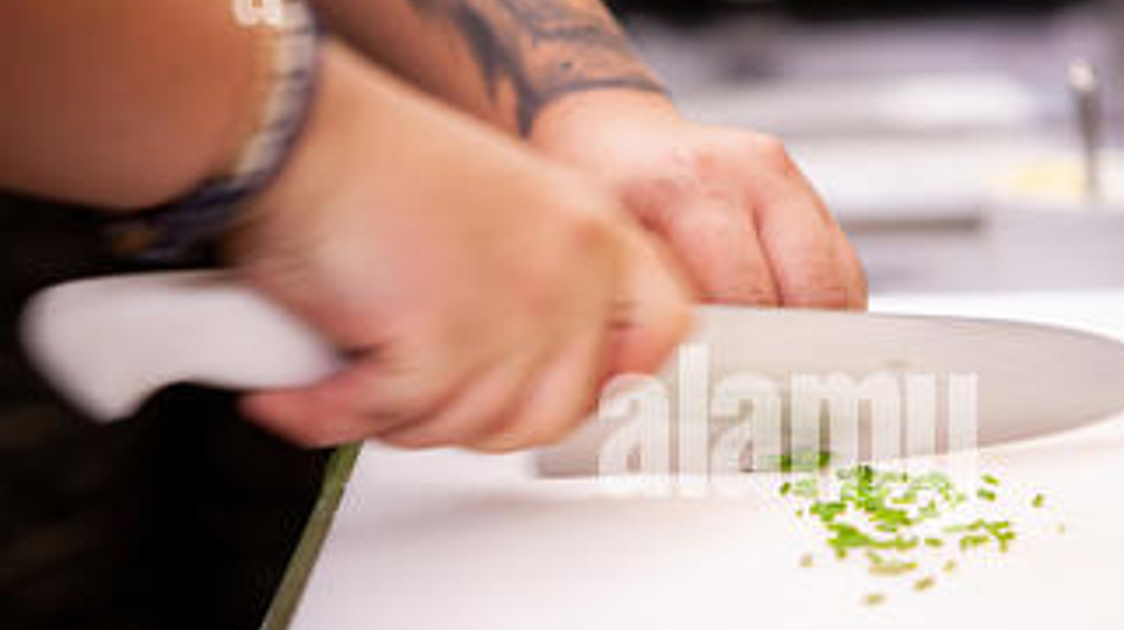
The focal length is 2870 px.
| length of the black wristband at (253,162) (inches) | 3 |
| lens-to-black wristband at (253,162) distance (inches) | 29 |
